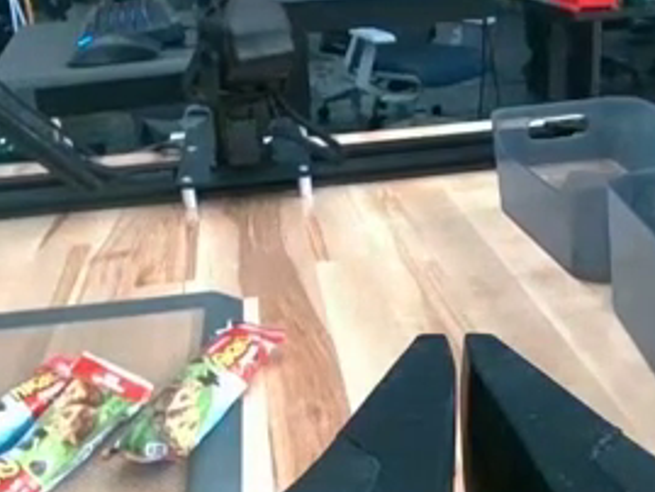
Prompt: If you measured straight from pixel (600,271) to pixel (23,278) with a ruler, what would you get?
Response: 42.6 cm

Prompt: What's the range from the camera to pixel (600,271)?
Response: 52.8 cm

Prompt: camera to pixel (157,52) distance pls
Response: 117.2 cm

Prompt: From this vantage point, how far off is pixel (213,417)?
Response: 41.6 cm

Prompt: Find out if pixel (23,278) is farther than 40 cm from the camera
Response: yes

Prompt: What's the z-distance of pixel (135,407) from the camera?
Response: 43.5 cm

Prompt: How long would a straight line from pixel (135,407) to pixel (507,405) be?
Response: 38.2 cm

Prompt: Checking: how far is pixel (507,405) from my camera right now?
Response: 7.9 cm

